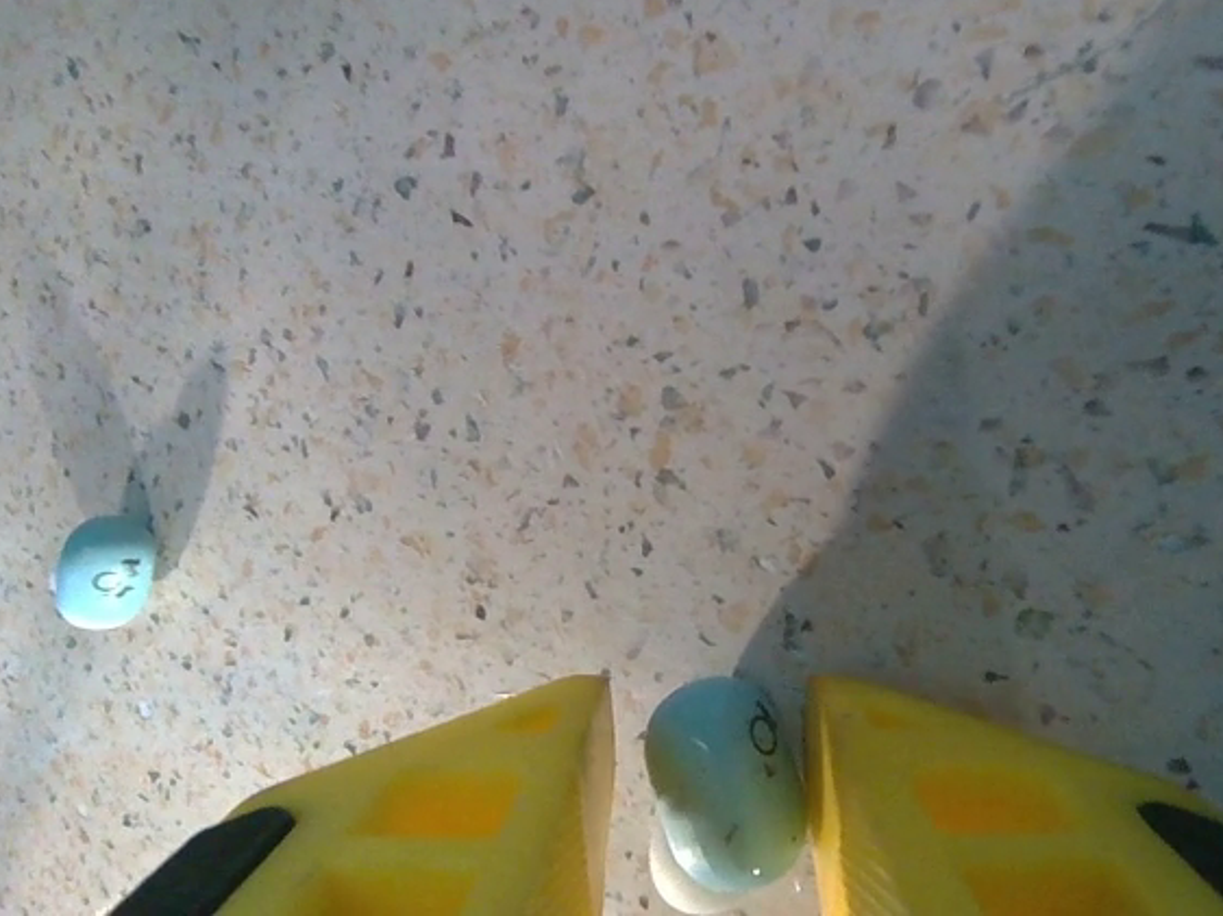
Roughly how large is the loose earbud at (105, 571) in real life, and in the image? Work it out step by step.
Physical span: about 2.1 cm
Endpoints: (105, 516), (105, 629)
Span in pixels = 629 - 516 = 113 px
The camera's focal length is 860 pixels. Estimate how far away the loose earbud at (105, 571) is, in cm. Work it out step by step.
Distance = focal length * physical span / span in pixels = 860 * 2.1 / 113 = 16.0 cm
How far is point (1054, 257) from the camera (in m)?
0.08
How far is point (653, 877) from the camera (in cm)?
10.0
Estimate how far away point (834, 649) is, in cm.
9.2
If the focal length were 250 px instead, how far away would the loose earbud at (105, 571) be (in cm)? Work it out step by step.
Distance = focal length * physical span / span in pixels = 250 * 2.1 / 113 = 4.6 cm
